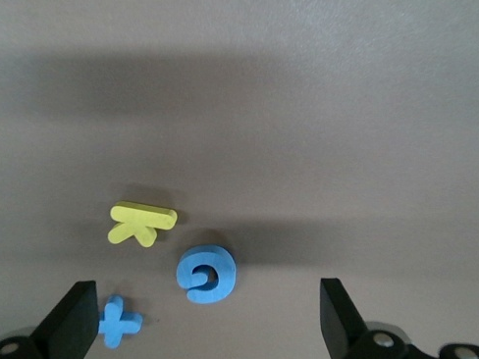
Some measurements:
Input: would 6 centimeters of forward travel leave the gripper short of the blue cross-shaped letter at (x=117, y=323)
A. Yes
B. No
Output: B
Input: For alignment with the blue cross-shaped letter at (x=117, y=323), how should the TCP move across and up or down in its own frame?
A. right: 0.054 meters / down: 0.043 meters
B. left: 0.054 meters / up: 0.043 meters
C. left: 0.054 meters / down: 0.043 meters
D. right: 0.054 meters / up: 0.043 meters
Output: C
